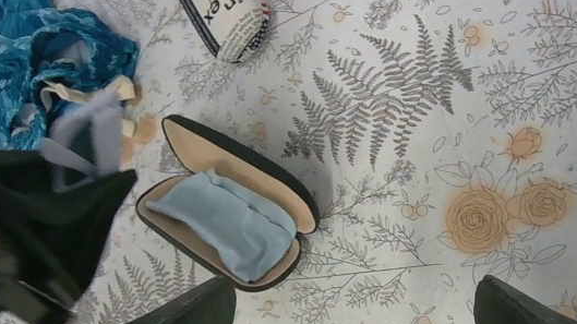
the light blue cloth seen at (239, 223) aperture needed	2.1 in
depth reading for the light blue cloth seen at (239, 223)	14.7 in
